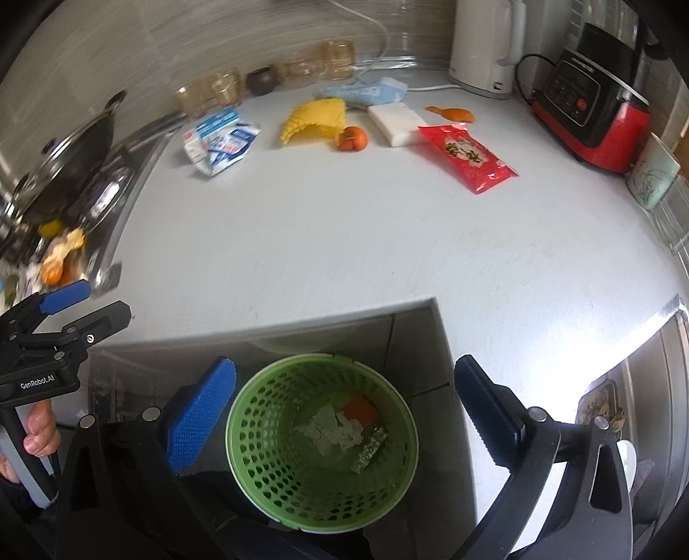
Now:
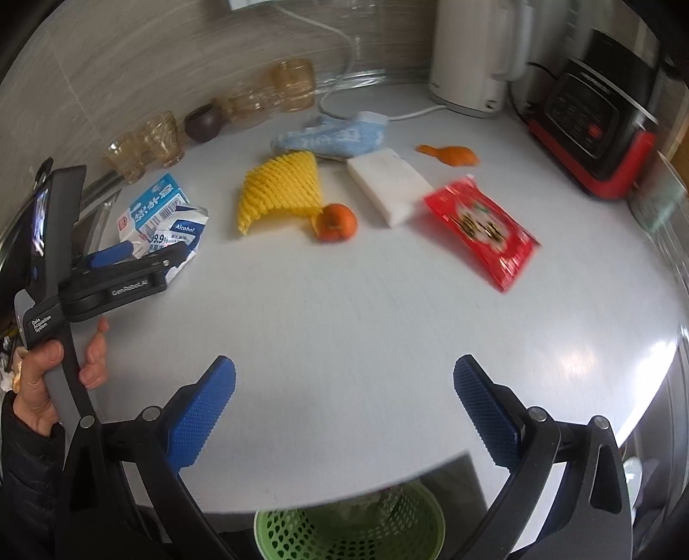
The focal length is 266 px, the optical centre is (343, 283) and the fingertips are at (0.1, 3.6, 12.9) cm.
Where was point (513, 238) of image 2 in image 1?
[490, 163]
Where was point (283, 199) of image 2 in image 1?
[316, 119]
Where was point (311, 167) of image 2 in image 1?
[341, 106]
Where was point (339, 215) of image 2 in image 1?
[355, 133]
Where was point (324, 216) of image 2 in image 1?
[344, 134]
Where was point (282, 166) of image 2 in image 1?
[319, 103]
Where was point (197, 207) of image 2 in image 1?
[252, 124]
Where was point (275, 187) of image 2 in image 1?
[312, 113]
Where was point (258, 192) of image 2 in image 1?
[299, 115]
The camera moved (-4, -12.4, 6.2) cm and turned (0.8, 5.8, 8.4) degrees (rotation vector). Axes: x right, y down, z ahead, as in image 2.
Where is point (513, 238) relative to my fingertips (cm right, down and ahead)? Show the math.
In image 1: (490, 163)
Lens distortion: too large to triangulate
Estimated depth ≈ 22.7 cm
Right of the camera ≈ 17.3 cm
Down from the camera ≈ -4.6 cm
From the fingertips = (right, down, depth) - fingertips = (17.3, -4.6, 22.7) - (0.1, 3.6, 12.9) = (17.2, -8.2, 9.8) cm
Between the fingers? no
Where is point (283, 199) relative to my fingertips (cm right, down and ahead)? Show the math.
In image 1: (316, 119)
Lens distortion: too large to triangulate
Estimated depth ≈ 23.8 cm
Right of the camera ≈ -5.7 cm
Down from the camera ≈ -8.0 cm
From the fingertips = (right, down, depth) - fingertips = (-5.7, -8.0, 23.8) - (0.1, 3.6, 12.9) = (-5.8, -11.6, 10.9) cm
Between the fingers? no
